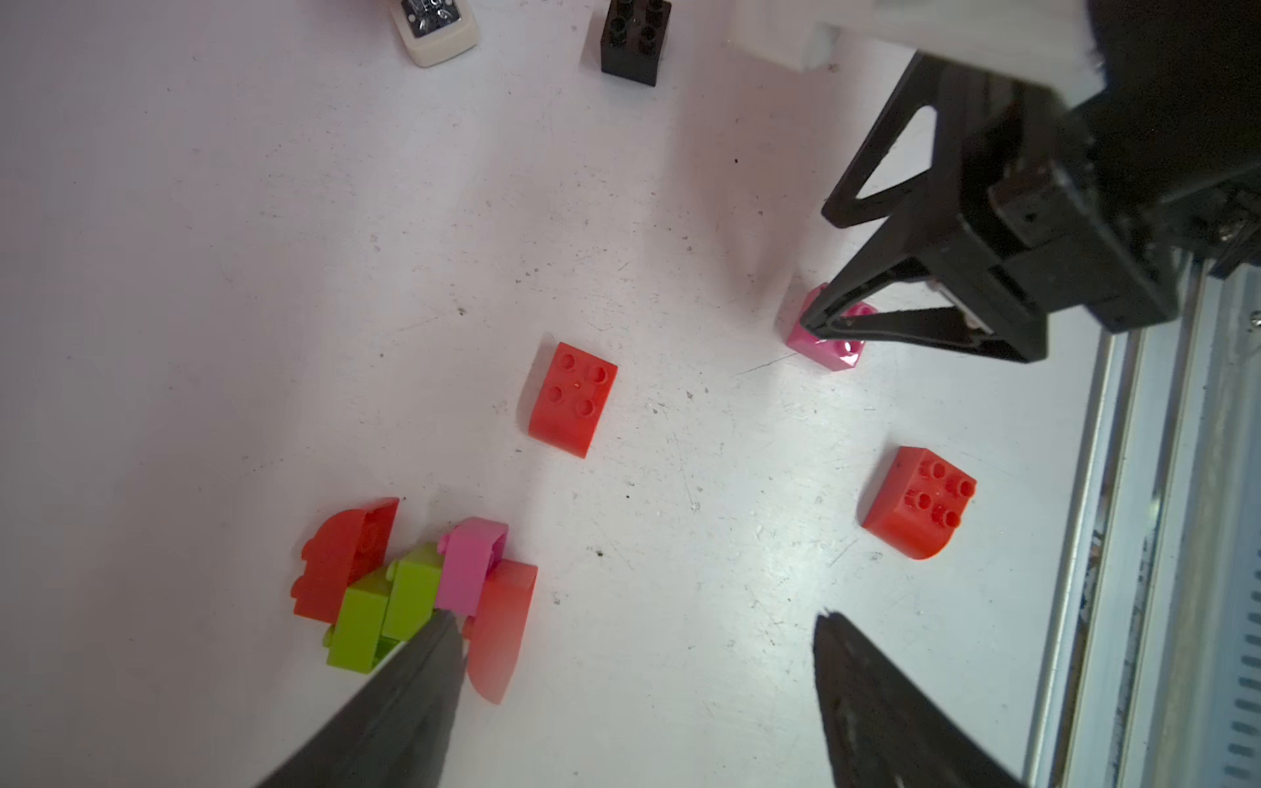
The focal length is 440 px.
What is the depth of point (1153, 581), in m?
0.242
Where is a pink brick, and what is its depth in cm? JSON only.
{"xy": [838, 354], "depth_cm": 22.5}
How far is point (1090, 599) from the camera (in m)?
0.244
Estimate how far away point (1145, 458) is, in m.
0.247
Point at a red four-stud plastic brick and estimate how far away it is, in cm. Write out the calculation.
Position in the image: (926, 490)
Opposite edges: (898, 550), (942, 459)
Apparent size = sqrt((942 - 898)**2 + (550 - 459)**2) = 101 px
True size ~ 4.9 cm
Depth = focal length * true size / apparent size = 440 * 4.9 / 101 = 21.3 cm
